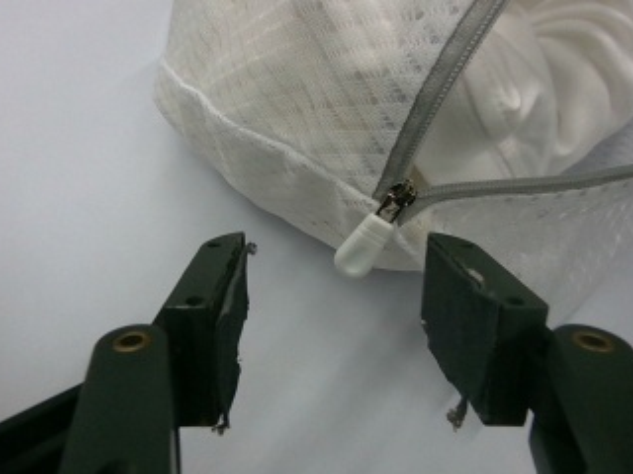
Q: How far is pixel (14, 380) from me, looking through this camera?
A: Approximately 6.3 in.
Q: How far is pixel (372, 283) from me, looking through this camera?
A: Approximately 7.4 in.
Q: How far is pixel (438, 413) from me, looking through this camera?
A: Approximately 6.2 in.
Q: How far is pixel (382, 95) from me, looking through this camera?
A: Approximately 5.0 in.
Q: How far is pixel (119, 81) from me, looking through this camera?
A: Approximately 10.4 in.
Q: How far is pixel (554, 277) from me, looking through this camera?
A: Approximately 7.3 in.
